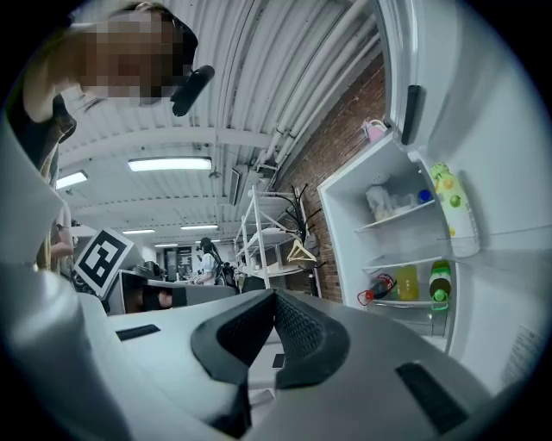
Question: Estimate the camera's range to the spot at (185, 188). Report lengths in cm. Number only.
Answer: 276.1

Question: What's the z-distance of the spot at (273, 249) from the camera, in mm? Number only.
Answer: 2776

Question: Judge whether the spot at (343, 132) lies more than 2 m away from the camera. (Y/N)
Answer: N

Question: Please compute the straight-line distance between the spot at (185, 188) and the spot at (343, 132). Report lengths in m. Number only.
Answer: 3.359

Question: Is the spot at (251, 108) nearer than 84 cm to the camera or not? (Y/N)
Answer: N

